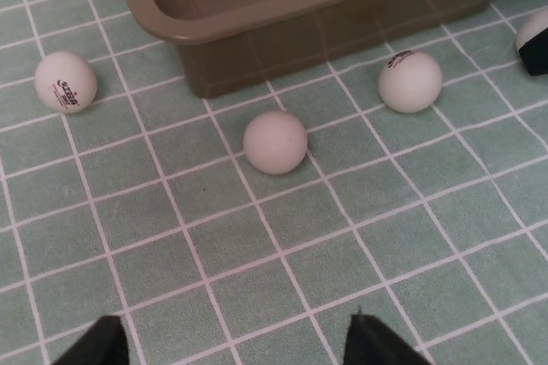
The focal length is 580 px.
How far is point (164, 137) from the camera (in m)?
0.39
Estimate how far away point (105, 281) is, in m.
0.34
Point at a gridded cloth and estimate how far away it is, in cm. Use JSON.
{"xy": [13, 219], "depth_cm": 35.8}
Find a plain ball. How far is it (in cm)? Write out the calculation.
Location: (275, 138)
Opposite edges: (243, 142), (307, 142)
Size in the image = 307 − 243 = 64 px
True size ≈ 3.9 cm
Depth = focal length × true size ÷ size in the image = 580 × 3.9 ÷ 64 = 35.3 cm
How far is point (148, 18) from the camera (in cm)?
31.8
